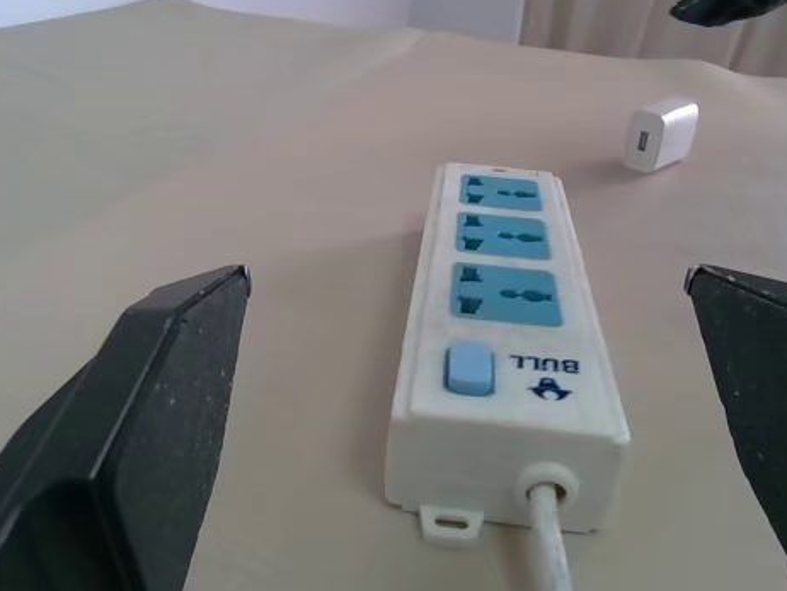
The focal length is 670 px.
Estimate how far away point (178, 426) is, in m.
0.07
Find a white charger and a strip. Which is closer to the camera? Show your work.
White charger: at (658, 137), depth: about 39.4 cm
Strip: at (505, 326), depth: about 18.9 cm
Compare the depths: 18.9 < 39.4
Closer: strip
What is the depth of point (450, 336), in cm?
18.4
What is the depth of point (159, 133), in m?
0.42
